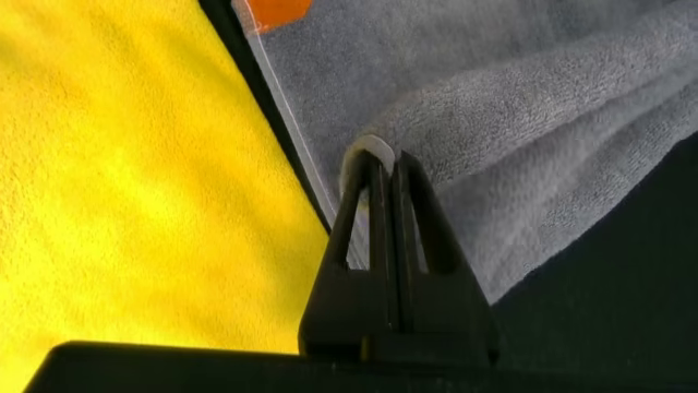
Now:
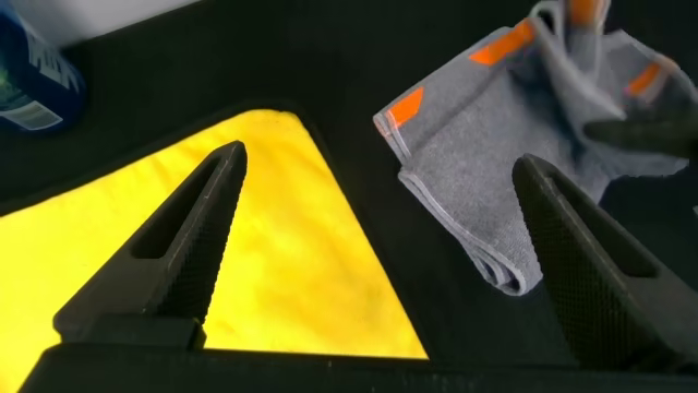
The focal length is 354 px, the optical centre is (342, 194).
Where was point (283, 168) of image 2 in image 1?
[149, 66]
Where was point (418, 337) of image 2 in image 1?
hidden
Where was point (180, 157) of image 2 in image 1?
out of view
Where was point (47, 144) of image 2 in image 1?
out of view
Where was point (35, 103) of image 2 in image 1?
out of view
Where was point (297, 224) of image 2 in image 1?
[179, 169]
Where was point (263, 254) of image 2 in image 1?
[116, 224]
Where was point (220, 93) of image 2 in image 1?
out of view
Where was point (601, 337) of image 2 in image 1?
on the gripper
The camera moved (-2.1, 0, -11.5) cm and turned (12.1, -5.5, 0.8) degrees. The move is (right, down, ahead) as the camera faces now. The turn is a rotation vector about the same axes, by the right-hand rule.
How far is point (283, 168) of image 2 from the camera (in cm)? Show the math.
Same point in image 1: (149, 66)
Lens distortion: small
Corrected for the turn = (149, 66) rotated by (-12.1, 5.5, -0.8) degrees = (198, 152)
Parallax in x = 198 − 283 = -85 px
Pixels from centre = 198 − 342 = -144 px
Depth = (focal length × move right − pixels from centre × move ahead) ÷ parallax = (354 × (-2.1) − (-144) × (-11.5)) ÷ (-85) = (-743.4 − 1656) ÷ (-85) = -2399.4 ÷ (-85) = 28.2 cm
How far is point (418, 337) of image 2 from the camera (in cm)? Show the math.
Same point in image 1: hidden, so can't triangulate
Estimated depth ≈ 27.6 cm
